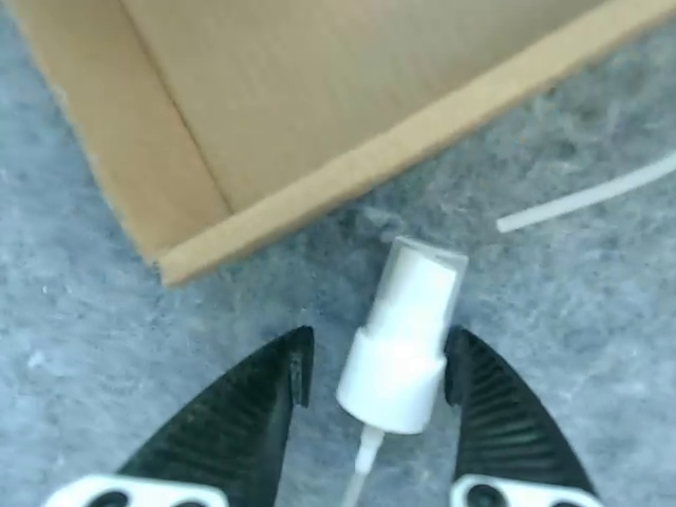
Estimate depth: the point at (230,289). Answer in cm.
12.6

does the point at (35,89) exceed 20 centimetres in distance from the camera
No

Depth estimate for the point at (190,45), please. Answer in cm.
12.1

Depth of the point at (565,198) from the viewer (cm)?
10.7

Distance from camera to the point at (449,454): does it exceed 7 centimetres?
Yes

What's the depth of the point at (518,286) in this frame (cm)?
11.2

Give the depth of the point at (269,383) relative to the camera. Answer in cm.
10.3

